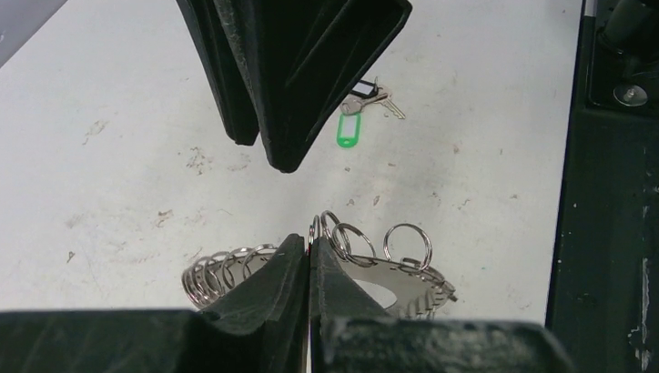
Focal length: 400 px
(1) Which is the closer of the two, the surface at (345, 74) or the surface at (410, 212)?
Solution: The surface at (345, 74)
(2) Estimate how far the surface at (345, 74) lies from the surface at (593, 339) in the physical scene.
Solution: 286mm
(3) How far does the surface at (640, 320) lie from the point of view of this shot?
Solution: 297mm
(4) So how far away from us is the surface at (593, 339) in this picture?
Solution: 295mm
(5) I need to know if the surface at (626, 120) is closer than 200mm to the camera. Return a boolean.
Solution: False
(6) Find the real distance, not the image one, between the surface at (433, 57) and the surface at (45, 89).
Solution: 487mm
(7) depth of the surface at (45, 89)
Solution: 499mm
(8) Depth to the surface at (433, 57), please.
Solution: 459mm
